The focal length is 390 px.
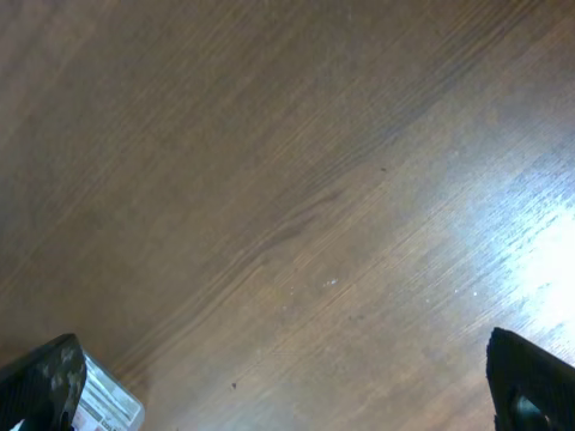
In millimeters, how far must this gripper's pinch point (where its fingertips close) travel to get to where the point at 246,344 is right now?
324

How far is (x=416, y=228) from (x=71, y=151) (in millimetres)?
347

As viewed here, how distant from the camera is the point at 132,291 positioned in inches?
15.68

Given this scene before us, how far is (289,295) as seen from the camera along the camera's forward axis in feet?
1.279

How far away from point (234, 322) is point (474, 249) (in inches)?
9.66

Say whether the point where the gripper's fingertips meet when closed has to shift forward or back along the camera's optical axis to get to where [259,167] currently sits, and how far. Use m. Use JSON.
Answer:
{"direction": "forward", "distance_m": 0.277}

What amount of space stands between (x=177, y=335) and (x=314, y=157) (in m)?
0.232

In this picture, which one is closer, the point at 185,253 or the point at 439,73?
the point at 439,73

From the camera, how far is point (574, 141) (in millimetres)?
352

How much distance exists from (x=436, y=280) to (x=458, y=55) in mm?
207

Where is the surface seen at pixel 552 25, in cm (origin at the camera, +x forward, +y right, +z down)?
(33.9, 22.7, -16.2)

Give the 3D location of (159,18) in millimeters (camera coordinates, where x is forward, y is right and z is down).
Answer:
(355, -119, -184)

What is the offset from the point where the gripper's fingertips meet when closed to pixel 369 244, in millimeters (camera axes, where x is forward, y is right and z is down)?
(283, 83, -6)

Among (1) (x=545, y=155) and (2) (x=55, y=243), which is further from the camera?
(2) (x=55, y=243)

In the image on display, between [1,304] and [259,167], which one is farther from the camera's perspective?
[1,304]

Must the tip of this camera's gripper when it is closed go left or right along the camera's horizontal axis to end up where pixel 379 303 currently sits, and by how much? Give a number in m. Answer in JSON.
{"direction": "right", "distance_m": 0.094}

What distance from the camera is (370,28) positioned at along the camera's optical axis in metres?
0.347

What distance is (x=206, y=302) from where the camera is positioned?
0.396 m

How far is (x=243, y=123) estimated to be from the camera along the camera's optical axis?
366 mm

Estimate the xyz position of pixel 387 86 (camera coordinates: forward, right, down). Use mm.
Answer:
(354, 90, -116)

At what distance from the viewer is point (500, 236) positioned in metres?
0.369

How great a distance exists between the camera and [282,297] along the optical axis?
0.390 metres

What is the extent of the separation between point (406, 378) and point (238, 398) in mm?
175

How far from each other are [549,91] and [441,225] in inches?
5.80

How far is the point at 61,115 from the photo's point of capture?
1.228 feet
